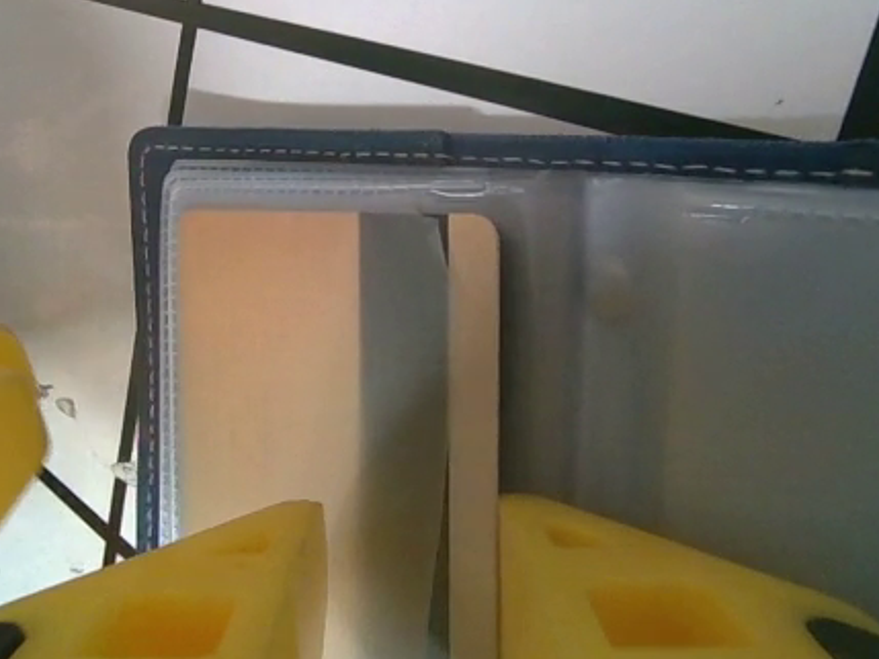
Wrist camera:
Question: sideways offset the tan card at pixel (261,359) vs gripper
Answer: I'd say 0.020 m to the left.

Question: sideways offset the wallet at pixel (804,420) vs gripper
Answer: I'd say 0.037 m to the right.

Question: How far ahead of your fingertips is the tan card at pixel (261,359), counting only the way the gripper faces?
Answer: That'd be 0.023 m.

